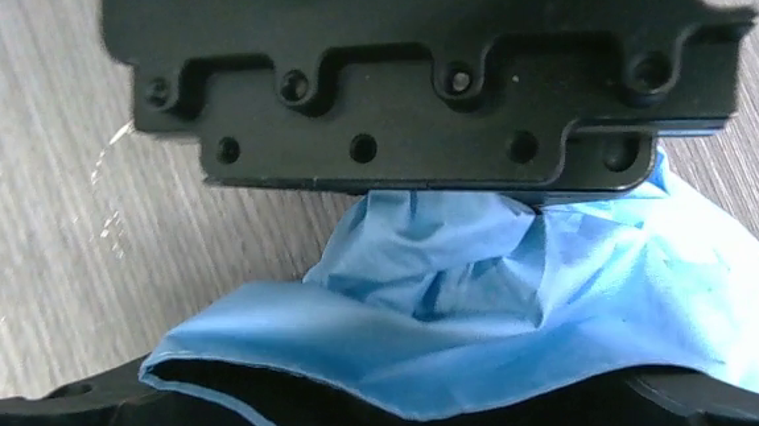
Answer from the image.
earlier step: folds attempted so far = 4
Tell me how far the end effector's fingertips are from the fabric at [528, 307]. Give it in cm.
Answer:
5.1 cm.
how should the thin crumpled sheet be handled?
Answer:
gently, without tugging or tearing it
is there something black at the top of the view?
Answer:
yes, there's a black part with holes in it at the top.
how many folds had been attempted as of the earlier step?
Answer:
4 folds had been attempted.
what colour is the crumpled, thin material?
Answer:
light blue
